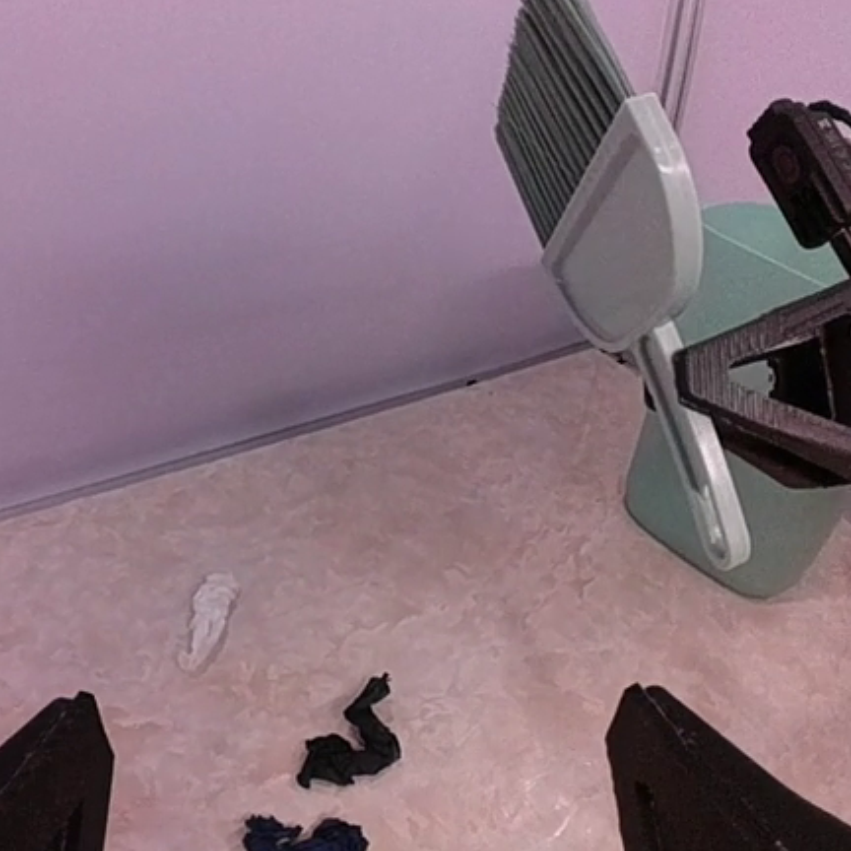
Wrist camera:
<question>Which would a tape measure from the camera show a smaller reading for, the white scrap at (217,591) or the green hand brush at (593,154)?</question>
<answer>the green hand brush</answer>
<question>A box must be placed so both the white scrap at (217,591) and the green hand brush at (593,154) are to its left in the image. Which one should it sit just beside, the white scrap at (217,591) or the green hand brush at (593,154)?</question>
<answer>the green hand brush</answer>
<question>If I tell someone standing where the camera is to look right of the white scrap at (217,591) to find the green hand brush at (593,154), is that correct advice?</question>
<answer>yes</answer>
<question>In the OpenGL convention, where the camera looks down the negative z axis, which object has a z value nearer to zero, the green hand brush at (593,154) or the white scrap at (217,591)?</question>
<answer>the green hand brush</answer>
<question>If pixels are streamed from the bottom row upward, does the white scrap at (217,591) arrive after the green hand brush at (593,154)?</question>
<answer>no</answer>
